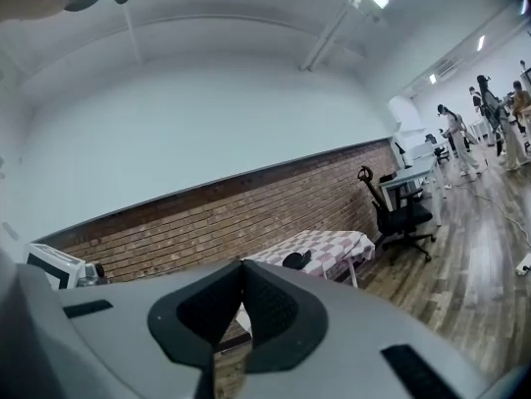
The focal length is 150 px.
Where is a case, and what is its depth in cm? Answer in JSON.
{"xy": [297, 260], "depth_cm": 74.9}
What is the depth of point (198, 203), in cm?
118.4
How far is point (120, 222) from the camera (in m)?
0.990
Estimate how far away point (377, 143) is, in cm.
206.7
